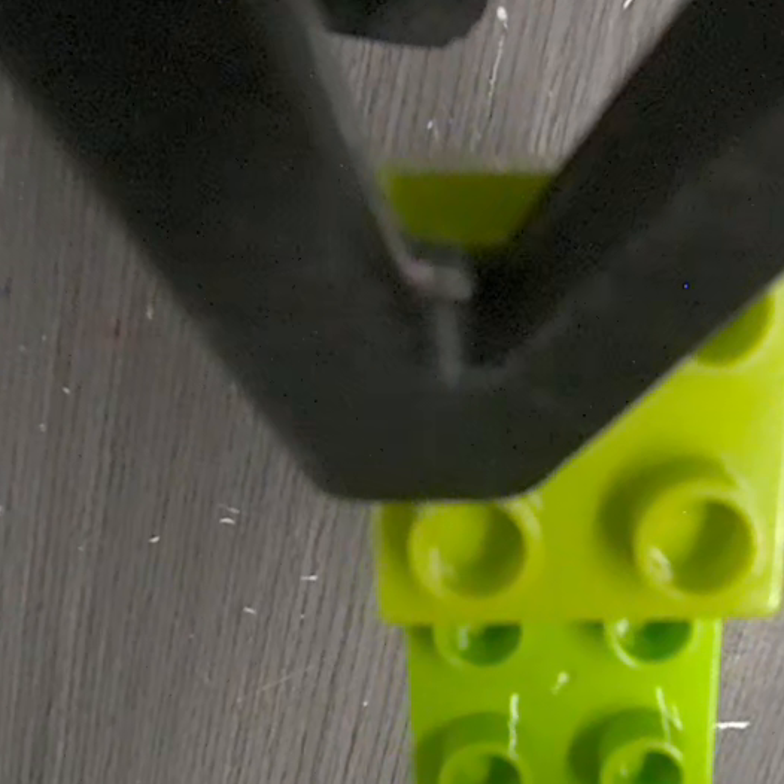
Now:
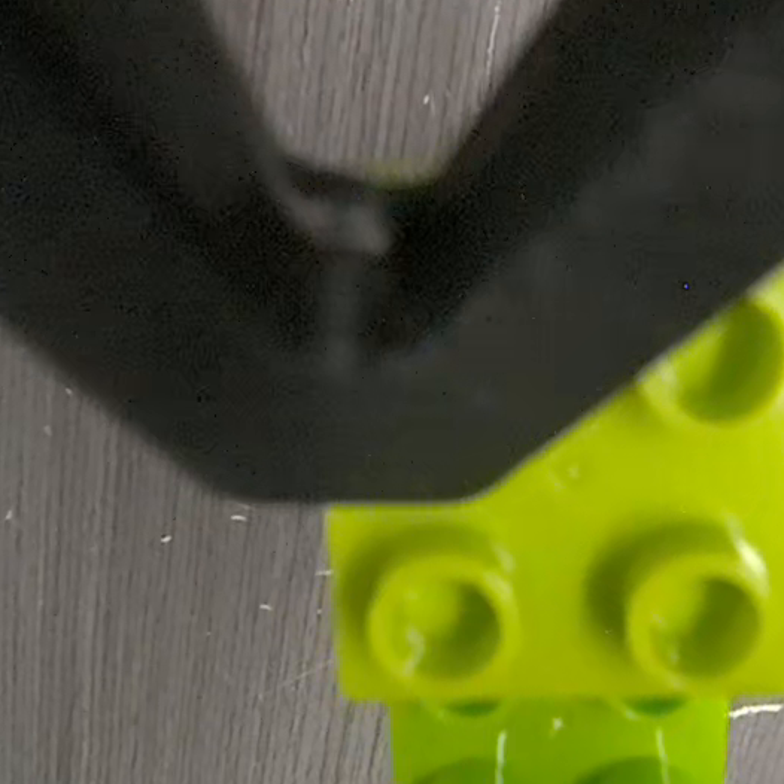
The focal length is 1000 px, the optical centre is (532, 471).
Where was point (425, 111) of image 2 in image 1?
[428, 134]
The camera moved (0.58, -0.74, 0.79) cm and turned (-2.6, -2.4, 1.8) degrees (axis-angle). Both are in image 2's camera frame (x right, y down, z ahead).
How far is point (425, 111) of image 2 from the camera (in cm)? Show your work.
In image 1: (428, 134)
Lens distortion: small, but non-square pixels can throw off triangulation
Depth ≈ 19.0 cm
